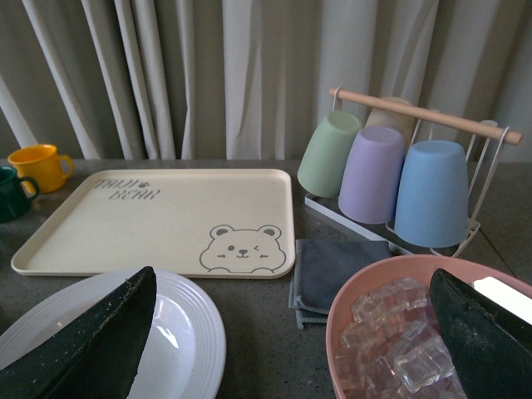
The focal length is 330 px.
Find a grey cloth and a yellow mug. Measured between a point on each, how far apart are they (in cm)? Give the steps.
Grey cloth: pixel (326, 263), depth ≈ 40.9 cm
Yellow mug: pixel (37, 161), depth ≈ 56.1 cm
Offset across the image ≈ 48.7 cm
Depth offset = 56.1 − 40.9 = 15.2 cm
Total distance = √(offset across the image² + depth offset²) = √(48.7² + 15.2²) = 51.0 cm
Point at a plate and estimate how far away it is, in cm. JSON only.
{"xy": [184, 357], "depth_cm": 31.8}
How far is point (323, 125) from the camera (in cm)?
42.6
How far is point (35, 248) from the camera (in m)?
0.46
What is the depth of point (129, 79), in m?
0.62
